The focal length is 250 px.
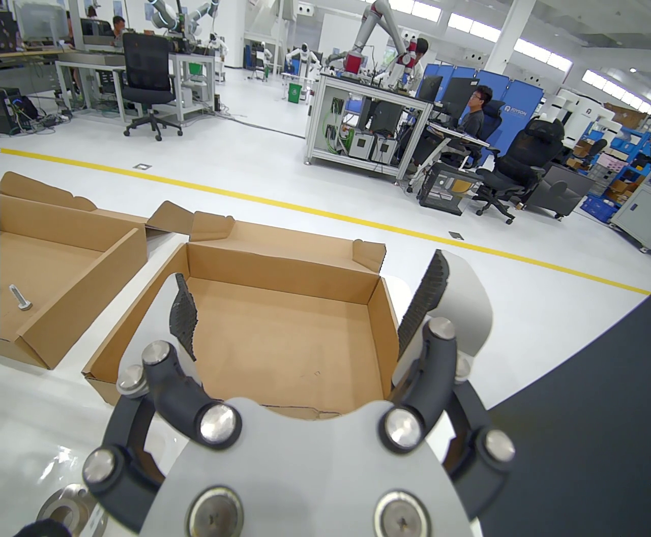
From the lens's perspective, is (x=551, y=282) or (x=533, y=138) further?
(x=533, y=138)

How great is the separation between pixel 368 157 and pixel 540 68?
6.432m

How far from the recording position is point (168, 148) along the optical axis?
2.517m

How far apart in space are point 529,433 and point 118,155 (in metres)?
3.262

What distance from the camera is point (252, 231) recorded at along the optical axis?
1.907 ft

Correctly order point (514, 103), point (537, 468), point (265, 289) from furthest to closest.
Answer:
point (514, 103) → point (537, 468) → point (265, 289)

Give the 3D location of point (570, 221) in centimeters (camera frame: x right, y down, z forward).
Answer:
(410.9, -62.1, 346.0)

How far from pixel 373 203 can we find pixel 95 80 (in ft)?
13.468

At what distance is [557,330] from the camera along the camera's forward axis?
1.564 meters

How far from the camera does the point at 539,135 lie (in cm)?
274.6

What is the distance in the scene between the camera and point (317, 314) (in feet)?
1.293

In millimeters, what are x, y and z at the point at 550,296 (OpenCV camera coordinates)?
(1969, 289, 1834)

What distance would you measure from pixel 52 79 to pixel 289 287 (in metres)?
4.903

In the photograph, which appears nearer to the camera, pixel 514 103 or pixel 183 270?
pixel 183 270

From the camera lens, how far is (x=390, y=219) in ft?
7.197

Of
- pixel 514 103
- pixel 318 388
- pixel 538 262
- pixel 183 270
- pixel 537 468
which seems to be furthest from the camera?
pixel 514 103

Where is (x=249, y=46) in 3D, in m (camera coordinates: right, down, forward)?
(-1.546, -5.568, 6.059)

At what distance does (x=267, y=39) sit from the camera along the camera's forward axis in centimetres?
592.2

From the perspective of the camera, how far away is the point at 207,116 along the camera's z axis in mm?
3568

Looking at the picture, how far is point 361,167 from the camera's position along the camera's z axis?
2728 mm

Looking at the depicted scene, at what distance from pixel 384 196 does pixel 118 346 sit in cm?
259.4

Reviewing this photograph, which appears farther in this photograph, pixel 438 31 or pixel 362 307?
pixel 438 31

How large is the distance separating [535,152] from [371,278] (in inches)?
154.10
